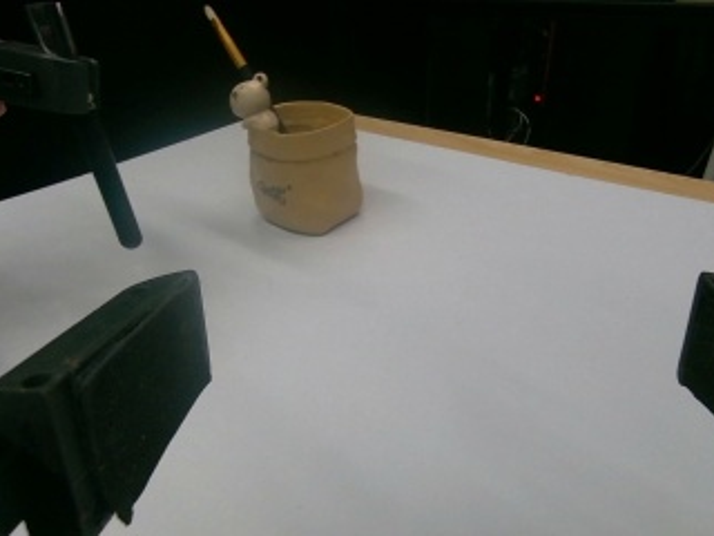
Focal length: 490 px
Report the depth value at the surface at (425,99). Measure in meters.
around 1.466 meters
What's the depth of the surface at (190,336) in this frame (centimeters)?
around 8.5 centimeters
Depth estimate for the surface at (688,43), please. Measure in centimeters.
around 132.6 centimeters
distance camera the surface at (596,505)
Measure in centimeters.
around 16.9 centimeters
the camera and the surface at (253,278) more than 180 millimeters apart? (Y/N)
Y
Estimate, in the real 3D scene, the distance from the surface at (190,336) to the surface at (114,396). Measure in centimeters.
around 2.0 centimeters
